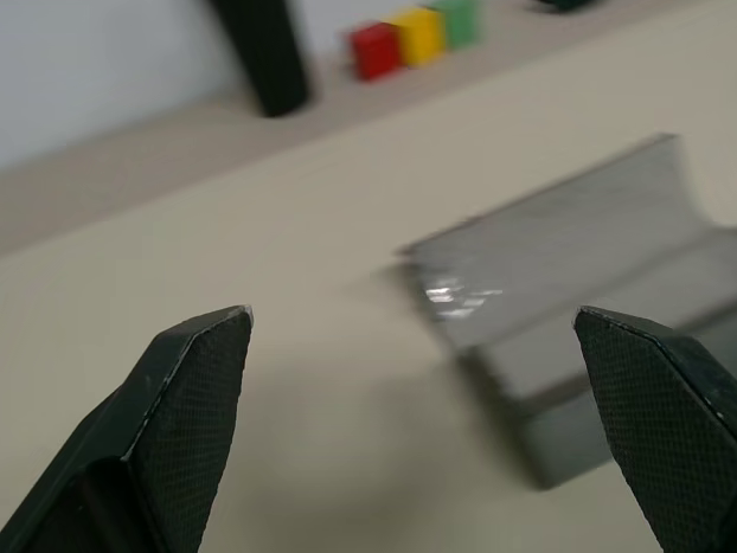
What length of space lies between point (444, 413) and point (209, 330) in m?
0.12

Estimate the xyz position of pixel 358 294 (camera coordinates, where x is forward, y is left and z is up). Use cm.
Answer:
(23.5, 0.5, -0.9)

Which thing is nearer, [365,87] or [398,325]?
[398,325]

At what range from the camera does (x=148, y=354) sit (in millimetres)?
72

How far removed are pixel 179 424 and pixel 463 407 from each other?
0.439 ft

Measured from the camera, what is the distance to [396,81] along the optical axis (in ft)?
1.43

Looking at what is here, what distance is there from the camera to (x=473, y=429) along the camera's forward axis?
17.2cm

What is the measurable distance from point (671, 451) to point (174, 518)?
0.241 feet

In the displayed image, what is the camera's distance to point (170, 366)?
2.68 inches

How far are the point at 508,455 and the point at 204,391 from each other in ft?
0.40

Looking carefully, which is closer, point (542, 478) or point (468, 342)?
point (542, 478)

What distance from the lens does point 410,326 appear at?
215 mm

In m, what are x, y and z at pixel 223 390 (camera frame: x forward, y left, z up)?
(0.084, 0.026, -0.021)

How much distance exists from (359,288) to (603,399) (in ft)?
0.51

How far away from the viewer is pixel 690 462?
66mm

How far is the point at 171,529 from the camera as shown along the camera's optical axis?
0.208 ft

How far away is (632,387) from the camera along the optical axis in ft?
0.27

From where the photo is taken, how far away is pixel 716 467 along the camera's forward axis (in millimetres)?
61

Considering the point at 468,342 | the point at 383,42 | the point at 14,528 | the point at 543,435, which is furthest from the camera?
the point at 383,42

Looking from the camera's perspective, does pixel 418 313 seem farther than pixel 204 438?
Yes

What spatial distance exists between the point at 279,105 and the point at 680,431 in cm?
42.1

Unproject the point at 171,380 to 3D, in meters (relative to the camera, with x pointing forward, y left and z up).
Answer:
(0.066, 0.028, -0.015)

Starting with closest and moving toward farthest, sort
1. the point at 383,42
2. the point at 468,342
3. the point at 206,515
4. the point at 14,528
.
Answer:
the point at 14,528
the point at 206,515
the point at 468,342
the point at 383,42
